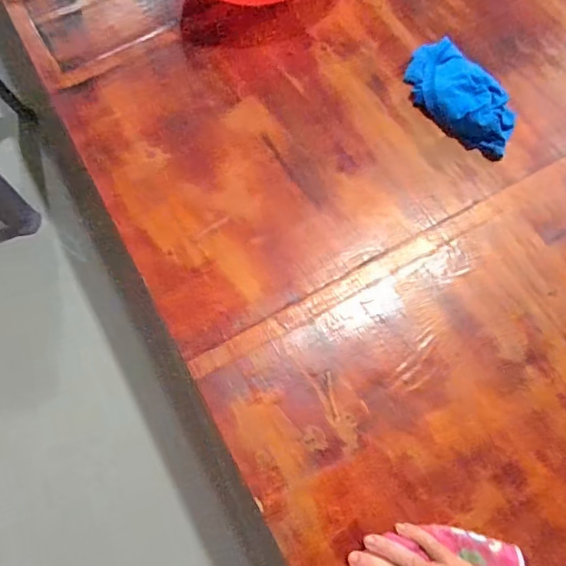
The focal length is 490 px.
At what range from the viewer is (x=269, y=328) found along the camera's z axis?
0.591 m

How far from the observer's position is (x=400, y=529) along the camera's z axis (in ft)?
1.673

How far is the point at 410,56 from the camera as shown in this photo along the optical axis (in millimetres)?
692

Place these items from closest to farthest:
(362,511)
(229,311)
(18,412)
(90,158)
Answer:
(362,511) < (229,311) < (90,158) < (18,412)

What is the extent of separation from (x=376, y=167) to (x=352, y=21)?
23.5 cm

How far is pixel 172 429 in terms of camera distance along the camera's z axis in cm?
104.1

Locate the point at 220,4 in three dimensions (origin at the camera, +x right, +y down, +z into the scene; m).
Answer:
(-0.091, -0.409, 0.737)

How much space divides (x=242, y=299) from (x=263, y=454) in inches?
7.12

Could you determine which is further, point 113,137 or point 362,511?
point 113,137

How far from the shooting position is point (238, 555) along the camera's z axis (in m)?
0.979

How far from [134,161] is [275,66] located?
0.775 ft

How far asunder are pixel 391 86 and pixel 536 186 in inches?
9.30

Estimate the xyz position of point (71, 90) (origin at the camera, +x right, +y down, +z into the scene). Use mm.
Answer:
(-290, -265, 693)

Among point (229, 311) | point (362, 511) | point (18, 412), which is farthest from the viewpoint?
point (18, 412)

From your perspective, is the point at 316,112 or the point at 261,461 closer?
the point at 261,461

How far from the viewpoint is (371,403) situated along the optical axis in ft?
1.829

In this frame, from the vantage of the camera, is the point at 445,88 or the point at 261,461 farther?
the point at 445,88

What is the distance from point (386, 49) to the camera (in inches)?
27.47

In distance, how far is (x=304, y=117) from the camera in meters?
0.669

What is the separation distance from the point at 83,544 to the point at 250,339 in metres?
0.808

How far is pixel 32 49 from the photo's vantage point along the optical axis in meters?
0.732

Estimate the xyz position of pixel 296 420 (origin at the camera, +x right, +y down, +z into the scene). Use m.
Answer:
(0.016, 0.156, 0.558)

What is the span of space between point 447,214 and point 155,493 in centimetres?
84.9
